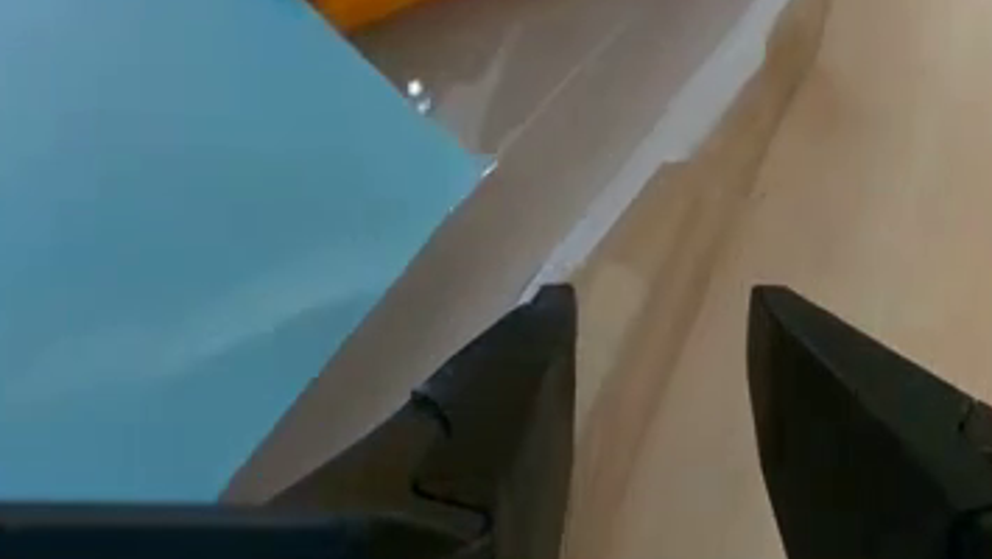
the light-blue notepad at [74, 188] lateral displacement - 7.1 centimetres left.
